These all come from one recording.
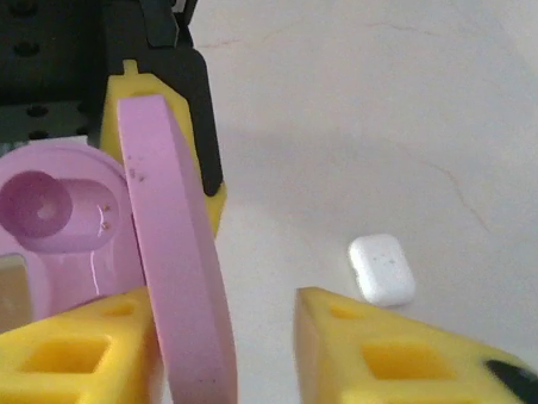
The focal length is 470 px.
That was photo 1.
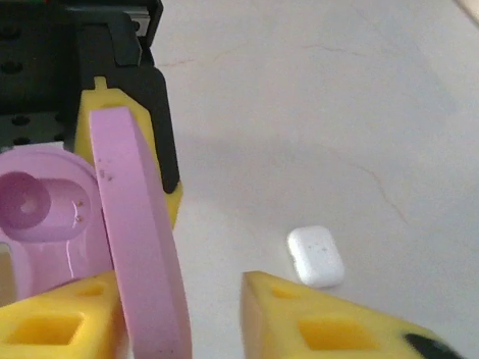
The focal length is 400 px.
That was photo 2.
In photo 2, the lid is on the left.
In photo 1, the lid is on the left.
